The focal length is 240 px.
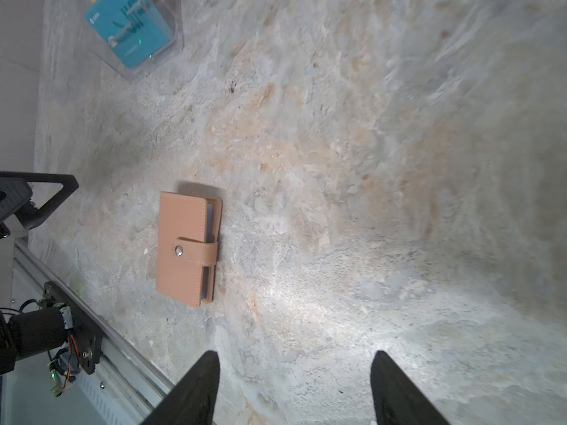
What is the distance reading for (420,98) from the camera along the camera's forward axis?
16.3cm

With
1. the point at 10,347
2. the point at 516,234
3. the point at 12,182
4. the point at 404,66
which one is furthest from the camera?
the point at 10,347

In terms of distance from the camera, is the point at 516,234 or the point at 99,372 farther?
the point at 99,372

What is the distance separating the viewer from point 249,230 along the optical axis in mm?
229

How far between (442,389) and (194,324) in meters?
0.24

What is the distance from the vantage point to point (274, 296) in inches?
8.40

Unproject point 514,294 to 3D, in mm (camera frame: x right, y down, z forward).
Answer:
(135, 45, 132)

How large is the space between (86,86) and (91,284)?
0.30 meters

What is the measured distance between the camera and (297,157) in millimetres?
207

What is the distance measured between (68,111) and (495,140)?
0.59m

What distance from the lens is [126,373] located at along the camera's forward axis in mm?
329

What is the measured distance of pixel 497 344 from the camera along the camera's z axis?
0.442 feet

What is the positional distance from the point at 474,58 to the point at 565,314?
146 mm

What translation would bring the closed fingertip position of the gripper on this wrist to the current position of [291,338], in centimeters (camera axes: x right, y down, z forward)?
(0.6, 4.7, 11.3)

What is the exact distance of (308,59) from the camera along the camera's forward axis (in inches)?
8.11

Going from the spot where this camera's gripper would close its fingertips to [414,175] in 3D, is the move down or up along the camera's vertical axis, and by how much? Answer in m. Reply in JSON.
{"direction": "up", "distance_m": 0.080}

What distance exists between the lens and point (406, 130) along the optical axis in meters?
0.17

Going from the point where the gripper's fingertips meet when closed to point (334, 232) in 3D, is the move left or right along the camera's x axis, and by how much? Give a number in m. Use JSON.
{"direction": "right", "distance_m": 0.039}

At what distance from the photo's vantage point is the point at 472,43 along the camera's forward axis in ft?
0.49

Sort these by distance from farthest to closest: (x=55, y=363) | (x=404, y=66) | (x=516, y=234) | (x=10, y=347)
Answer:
1. (x=55, y=363)
2. (x=10, y=347)
3. (x=404, y=66)
4. (x=516, y=234)

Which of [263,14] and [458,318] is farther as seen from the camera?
[263,14]

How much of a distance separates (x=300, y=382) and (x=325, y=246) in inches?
4.45

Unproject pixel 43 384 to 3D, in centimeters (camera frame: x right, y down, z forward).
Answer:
(-48.0, 32.3, 46.9)

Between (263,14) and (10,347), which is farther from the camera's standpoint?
(10,347)

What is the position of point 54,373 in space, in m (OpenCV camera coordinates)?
(-0.382, 0.252, 0.392)

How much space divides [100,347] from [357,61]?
1.589 ft

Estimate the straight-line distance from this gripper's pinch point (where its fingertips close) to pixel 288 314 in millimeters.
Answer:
118
